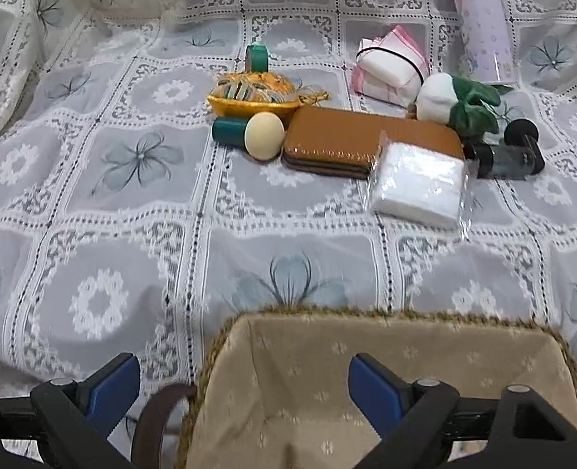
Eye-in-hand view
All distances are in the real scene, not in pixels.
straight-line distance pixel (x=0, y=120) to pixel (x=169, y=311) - 11 inches.
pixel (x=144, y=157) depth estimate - 13 inches.
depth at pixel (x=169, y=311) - 9 inches.
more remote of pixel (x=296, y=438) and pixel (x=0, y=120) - Pixel (x=0, y=120).
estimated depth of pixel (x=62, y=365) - 9 inches.
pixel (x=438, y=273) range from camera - 10 inches.
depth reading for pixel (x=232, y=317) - 9 inches.
